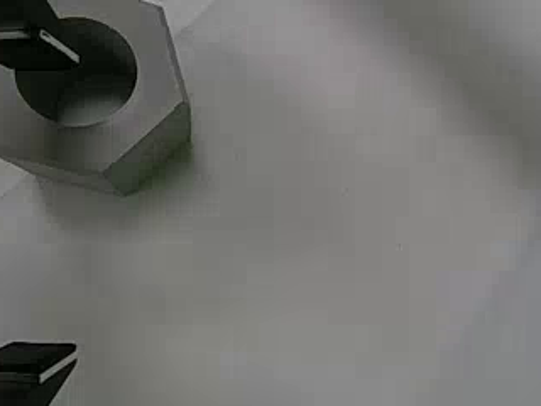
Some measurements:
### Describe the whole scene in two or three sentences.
A grey hexagonal part with a large round hole, like a hex nut, lies at the upper left on a plain pale grey surface. Two black gripper fingers reach in from the left edge, one over the part's hole and the other lower down. The rest of the surface is mostly empty, with soft shadows.

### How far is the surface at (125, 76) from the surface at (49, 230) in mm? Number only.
101

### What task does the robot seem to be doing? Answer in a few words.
Probably picking up or placing a hex nut

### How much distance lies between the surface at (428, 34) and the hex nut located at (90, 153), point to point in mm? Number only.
241

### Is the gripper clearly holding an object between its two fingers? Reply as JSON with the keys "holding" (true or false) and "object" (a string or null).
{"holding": false, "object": null}

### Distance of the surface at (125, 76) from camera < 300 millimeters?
Yep.

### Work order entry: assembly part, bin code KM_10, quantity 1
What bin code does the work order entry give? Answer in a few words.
KM_10

